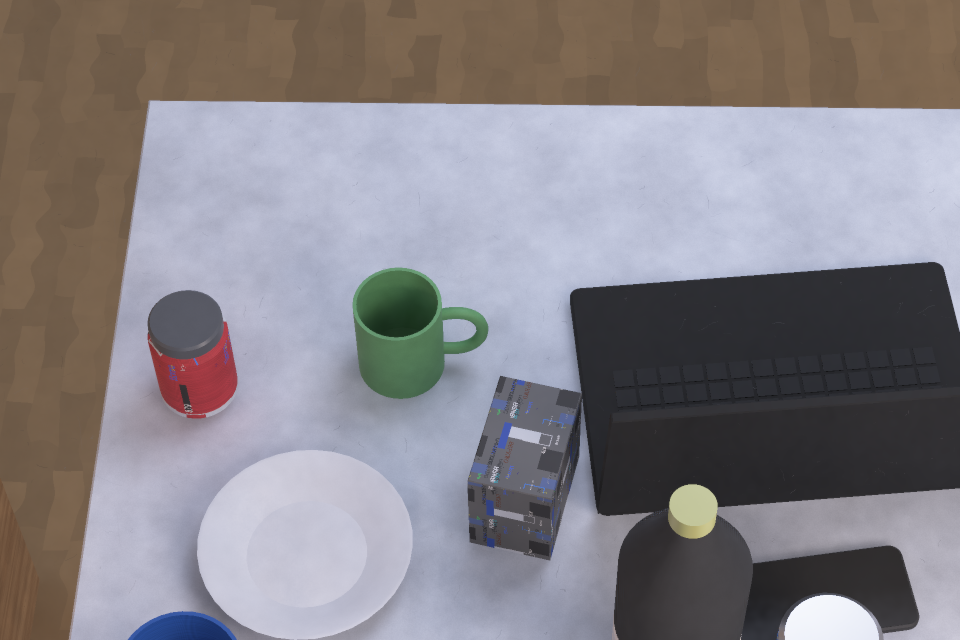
1. More than 0.78 metres between the camera and the plate at pixel x=304, y=544? Yes or no?
Yes
2. How far is the point at x=810, y=328 from where the picture was taken?
Approximately 1.78 metres.
3. how far away is the jar at pixel x=192, y=354 from the camera in this shot
About 1.68 metres.
4. How far does the point at x=267, y=358 lie from the point of view of this shot?
It's 1.79 metres away.
5. If I'm looking through this camera, how far away is the mug at pixel x=403, y=315?
1.79 metres, roughly.
6. How much distance separates the camera from the laptop at pixel x=767, y=362?
Approximately 1.76 metres.
7. camera to the point at x=703, y=324 distance pls
1.79 metres from the camera.
8. For this image, is the camera closer to the point at x=246, y=43 or not, when compared with the point at x=498, y=504? Yes or no?
No
